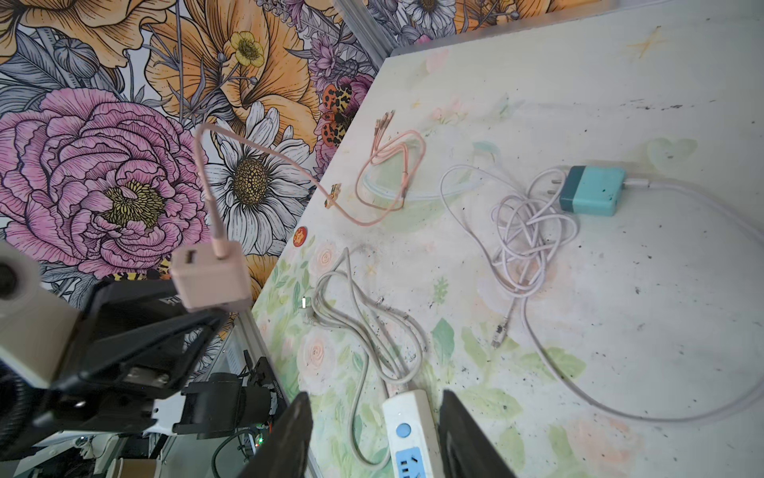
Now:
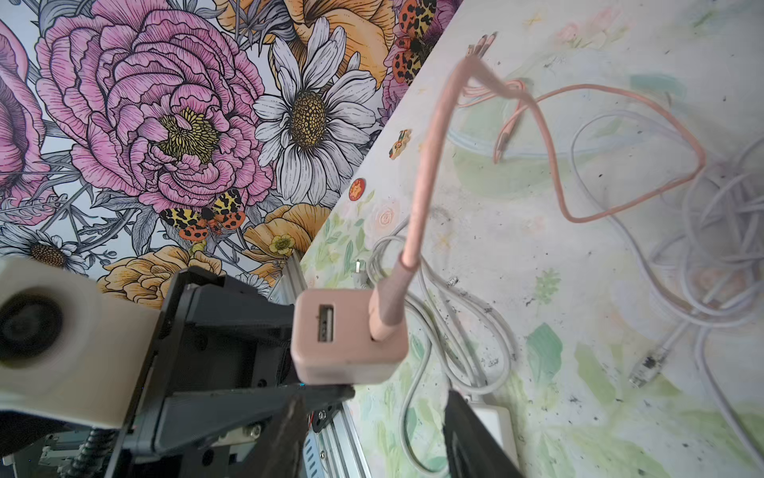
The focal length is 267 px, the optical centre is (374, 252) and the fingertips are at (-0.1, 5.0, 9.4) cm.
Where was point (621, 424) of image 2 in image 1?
[491, 378]
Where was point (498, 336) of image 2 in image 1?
[413, 336]
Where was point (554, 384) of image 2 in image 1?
[451, 362]
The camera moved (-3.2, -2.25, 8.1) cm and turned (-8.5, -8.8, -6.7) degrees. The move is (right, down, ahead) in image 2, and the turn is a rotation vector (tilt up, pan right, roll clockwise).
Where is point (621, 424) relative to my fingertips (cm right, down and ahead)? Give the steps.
Same point in image 1: (491, 378)
Lens distortion: small
With the camera's turn undone = (491, 378) rotated by (8.5, 8.8, 6.7) degrees = (520, 355)
Disparity in x = 520 − 621 = -101 px
Pixels from centre = 520 − 374 = 146 px
Depth = (focal length × move right − pixels from centre × move ahead) / disparity = (267 × (-3.2) − 146 × 8.1) / (-101) = (-854.4 − 1182.6) / (-101) = -2037 / (-101) = 20.2 cm
Right of the camera ≈ 18.8 cm
Down from the camera ≈ 12.2 cm
Offset = (right, down, depth) − fingertips = (18.8, 12.2, 20.2) − (-0.1, 5.0, 9.4) = (18.9, 7.2, 10.8) cm
Between the fingers? no
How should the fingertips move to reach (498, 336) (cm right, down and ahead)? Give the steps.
Same point in image 1: (413, 336)
Lens distortion: small
With the camera's turn undone = (413, 336) rotated by (8.5, 8.8, 6.7) degrees = (446, 302)
Disparity in x = 446 − 498 = -52 px
Pixels from centre = 446 − 374 = 72 px
Depth = (focal length × move right − pixels from centre × move ahead) / disparity = (267 × (-3.2) − 72 × 8.1) / (-52) = (-854.4 − 583.2) / (-52) = -1437.6 / (-52) = 27.6 cm
Right of the camera ≈ 12.9 cm
Down from the camera ≈ 8.1 cm
Offset = (right, down, depth) − fingertips = (12.9, 8.1, 27.6) − (-0.1, 5.0, 9.4) = (13.0, 3.1, 18.2) cm
Between the fingers? no
